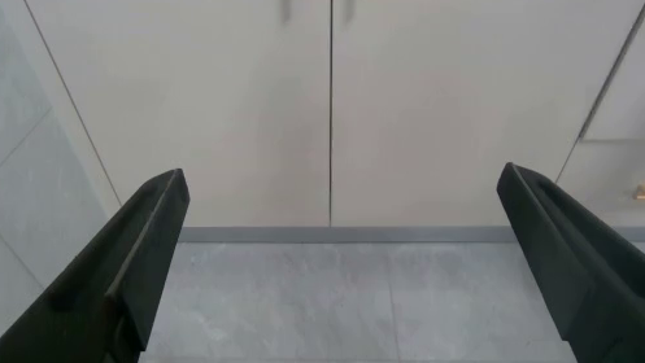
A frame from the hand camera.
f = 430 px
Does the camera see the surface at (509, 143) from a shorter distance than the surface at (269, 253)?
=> yes
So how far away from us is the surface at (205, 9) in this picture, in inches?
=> 21.5 inches
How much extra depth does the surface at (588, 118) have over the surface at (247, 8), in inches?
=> 5.0 inches
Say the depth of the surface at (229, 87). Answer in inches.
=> 24.6 inches
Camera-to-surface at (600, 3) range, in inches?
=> 21.6 inches
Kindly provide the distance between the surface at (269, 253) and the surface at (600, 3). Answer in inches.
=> 28.5 inches
